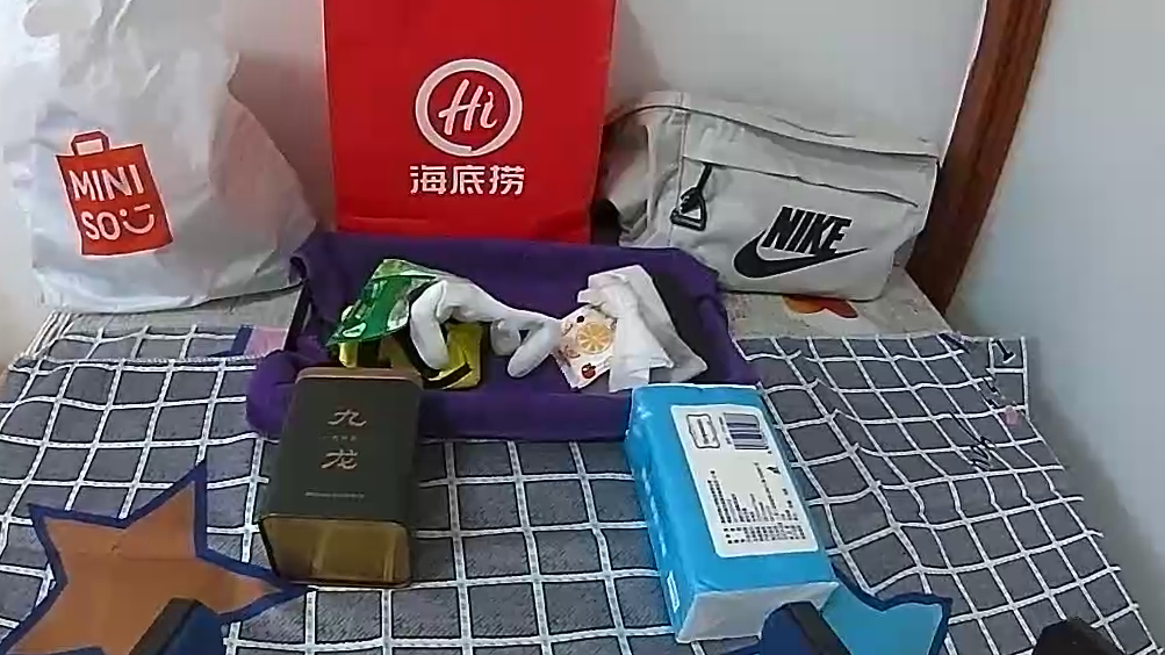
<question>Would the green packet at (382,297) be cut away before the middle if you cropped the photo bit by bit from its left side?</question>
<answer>yes</answer>
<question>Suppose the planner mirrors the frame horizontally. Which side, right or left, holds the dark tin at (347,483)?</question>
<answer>right</answer>
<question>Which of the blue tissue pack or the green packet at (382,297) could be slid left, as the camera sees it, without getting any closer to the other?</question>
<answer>the green packet</answer>
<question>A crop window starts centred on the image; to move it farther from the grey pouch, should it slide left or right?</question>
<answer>left</answer>
